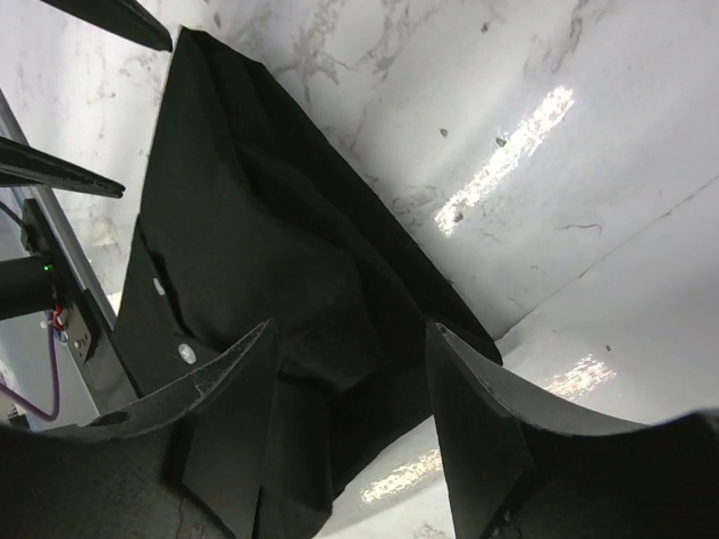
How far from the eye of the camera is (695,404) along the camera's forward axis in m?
0.135

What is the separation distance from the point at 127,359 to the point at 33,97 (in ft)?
1.020

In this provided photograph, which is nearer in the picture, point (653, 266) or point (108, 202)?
point (653, 266)

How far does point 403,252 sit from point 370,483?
0.136m

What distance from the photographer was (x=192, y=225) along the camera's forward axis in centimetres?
21.8

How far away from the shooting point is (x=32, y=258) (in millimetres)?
481

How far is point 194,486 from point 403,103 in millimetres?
155

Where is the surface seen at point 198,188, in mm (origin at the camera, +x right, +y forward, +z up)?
(-75, 207, 38)

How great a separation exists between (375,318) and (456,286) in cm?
3.7

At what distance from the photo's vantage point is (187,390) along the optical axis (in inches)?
3.49

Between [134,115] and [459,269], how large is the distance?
277 millimetres

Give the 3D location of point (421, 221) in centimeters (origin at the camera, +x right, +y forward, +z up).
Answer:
(2.6, 18.5, 2.0)

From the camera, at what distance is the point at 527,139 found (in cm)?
15.1

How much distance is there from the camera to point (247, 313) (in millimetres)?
195

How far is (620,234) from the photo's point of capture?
0.457 feet

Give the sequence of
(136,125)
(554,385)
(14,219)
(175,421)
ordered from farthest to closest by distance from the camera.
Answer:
(14,219), (136,125), (554,385), (175,421)

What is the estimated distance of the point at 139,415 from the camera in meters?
0.074

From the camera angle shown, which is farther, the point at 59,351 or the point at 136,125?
the point at 59,351

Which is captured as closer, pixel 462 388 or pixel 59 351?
pixel 462 388

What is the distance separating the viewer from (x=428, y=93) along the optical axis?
0.562ft

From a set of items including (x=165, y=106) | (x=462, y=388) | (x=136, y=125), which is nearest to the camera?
(x=462, y=388)

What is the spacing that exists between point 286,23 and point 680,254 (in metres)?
0.190

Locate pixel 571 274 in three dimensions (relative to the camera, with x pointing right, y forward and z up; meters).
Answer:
(0.072, 0.151, -0.002)
